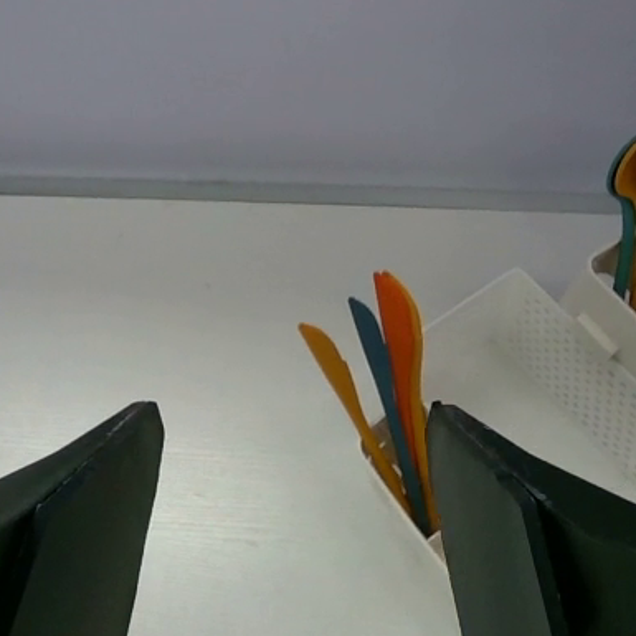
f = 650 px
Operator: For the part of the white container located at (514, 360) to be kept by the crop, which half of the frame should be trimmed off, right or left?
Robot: left
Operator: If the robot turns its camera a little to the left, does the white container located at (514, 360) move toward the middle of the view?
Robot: no
